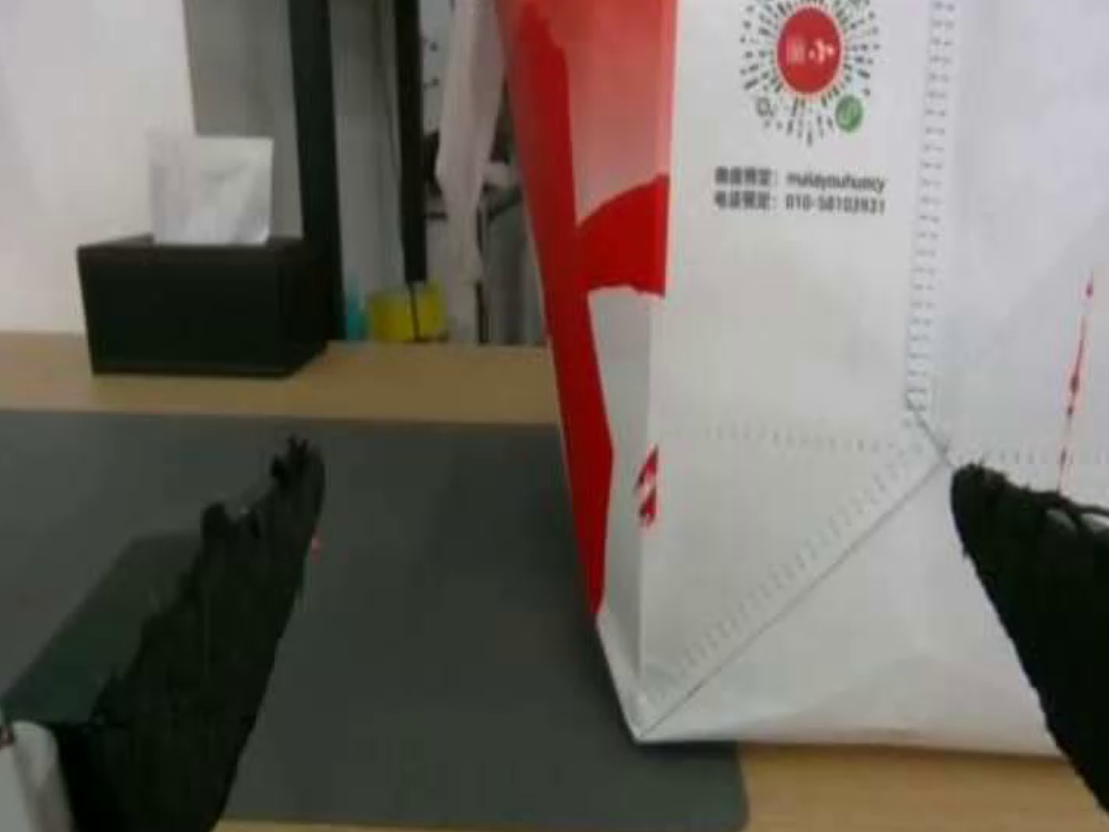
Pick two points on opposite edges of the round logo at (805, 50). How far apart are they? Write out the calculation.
True span ≈ 4.4 cm
Opposite edges: (742, 50), (877, 50)
Apparent span = 877 - 742 = 135 px
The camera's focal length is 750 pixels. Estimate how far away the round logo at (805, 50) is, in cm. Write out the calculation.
Depth = focal length · true span / apparent span = 750 · 4.4 / 135 = 24.4 cm
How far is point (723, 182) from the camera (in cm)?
25.4
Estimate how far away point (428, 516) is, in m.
0.492
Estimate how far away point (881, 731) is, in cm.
29.2
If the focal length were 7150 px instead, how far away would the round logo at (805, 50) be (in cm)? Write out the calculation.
Depth = focal length · true span / apparent span = 7150 · 4.4 / 135 = 233.0 cm
